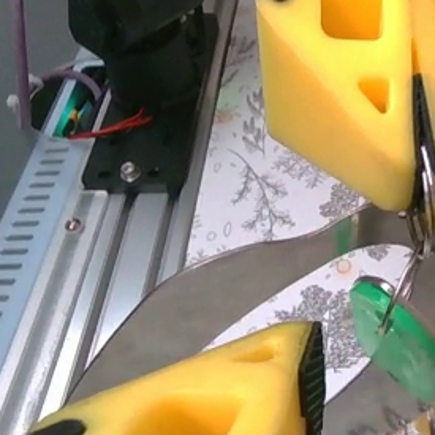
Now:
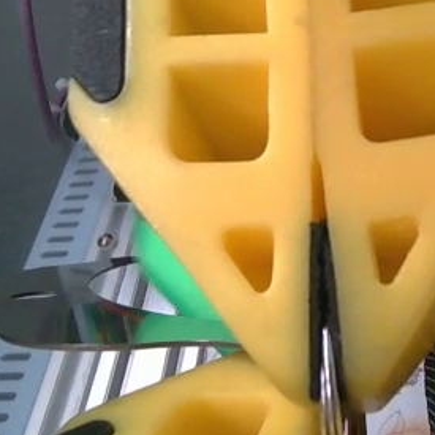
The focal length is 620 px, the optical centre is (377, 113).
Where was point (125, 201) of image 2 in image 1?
[92, 190]
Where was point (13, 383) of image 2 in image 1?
out of view
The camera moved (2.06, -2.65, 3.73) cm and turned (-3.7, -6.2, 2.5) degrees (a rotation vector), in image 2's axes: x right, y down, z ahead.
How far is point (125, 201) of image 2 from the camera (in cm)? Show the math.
Same point in image 1: (92, 190)
Lens distortion: small
Without the rotation = (92, 190) rotated by (3.7, 6.2, -2.5) degrees = (174, 158)
Shift in x = 174 - 125 = 49 px
Pixels from centre = 174 - 377 = -203 px
Depth = (focal length * move right - pixels from centre * move ahead) / shift = (620 * 2.06 - (-203) * 3.73) / 49 = (1277.2 - (-757.19)) / 49 = 2034.39 / 49 = 41.5 cm
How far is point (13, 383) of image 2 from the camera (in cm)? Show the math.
Same point in image 1: out of view, so can't triangulate
Estimated depth ≈ 34.3 cm
